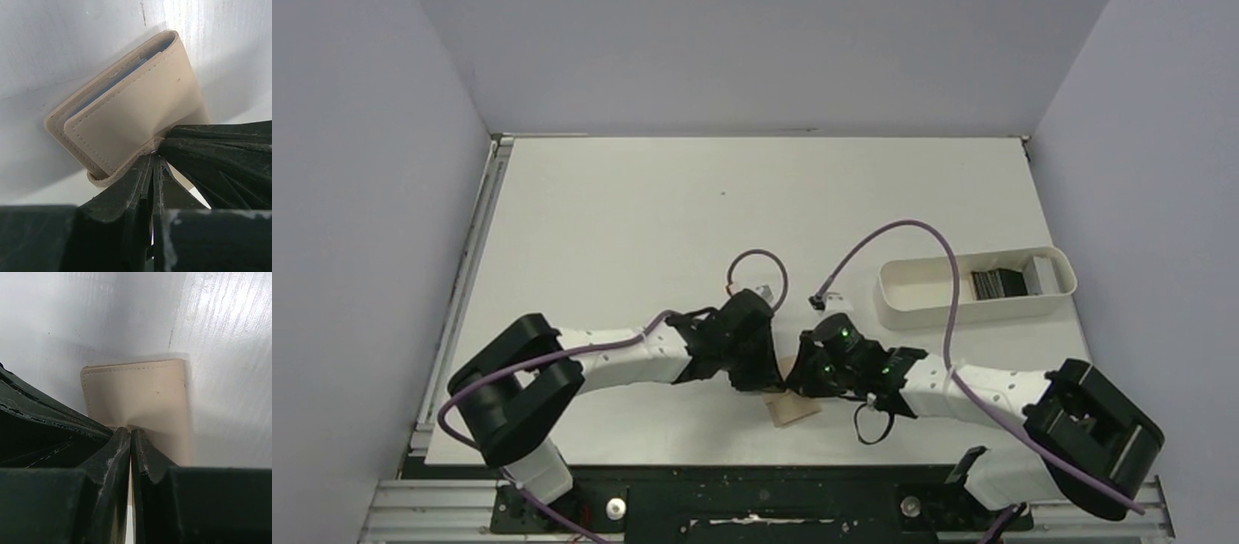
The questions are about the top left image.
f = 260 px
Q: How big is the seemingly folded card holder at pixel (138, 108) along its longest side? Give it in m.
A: About 0.076 m, I think.
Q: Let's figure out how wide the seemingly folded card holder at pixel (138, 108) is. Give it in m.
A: 0.050 m or so.
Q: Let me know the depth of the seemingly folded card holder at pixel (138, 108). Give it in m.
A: It's about 0.132 m away.
